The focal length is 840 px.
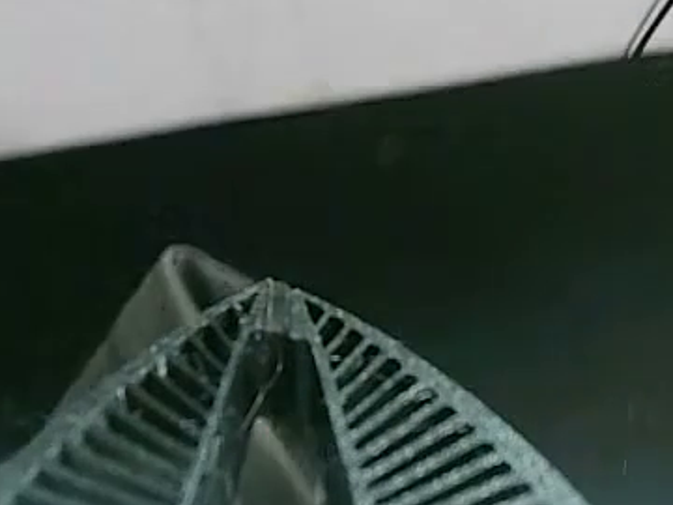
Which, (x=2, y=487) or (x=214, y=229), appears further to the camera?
(x=214, y=229)

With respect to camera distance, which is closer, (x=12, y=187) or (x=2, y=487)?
(x=2, y=487)

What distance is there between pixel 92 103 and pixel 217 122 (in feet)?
0.176

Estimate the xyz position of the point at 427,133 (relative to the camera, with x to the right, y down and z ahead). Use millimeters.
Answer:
(41, -53, 375)

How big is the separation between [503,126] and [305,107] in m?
0.092

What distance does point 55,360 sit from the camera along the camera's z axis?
0.926ft

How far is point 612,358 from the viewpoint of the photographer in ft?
1.020

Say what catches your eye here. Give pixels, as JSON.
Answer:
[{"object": "grey shirt", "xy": [176, 277]}]

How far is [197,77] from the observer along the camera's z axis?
341mm

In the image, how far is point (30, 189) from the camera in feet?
1.068

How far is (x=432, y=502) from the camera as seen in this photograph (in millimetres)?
92

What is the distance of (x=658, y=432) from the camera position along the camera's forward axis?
29.4 cm

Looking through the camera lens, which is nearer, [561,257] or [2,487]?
[2,487]

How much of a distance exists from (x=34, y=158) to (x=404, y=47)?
16.2cm

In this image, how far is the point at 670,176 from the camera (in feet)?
1.237

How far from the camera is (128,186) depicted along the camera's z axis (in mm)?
333

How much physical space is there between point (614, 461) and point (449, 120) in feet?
0.546

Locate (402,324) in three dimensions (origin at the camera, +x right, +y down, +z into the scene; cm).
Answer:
(2.4, 2.6, 30.8)
